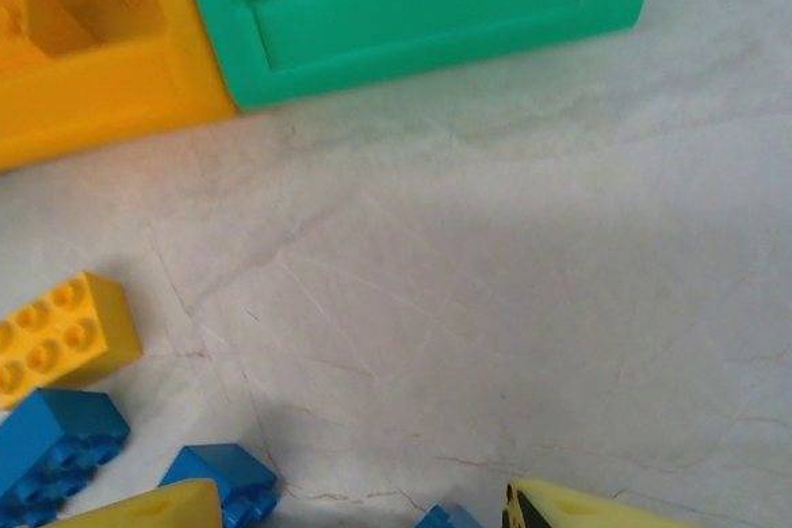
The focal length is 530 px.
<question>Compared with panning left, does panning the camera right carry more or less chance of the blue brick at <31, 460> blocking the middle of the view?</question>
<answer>Less.</answer>
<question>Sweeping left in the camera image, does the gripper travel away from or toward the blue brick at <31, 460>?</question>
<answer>Toward.</answer>
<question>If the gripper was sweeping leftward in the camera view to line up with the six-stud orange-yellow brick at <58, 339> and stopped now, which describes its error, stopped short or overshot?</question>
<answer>Stopped short.</answer>
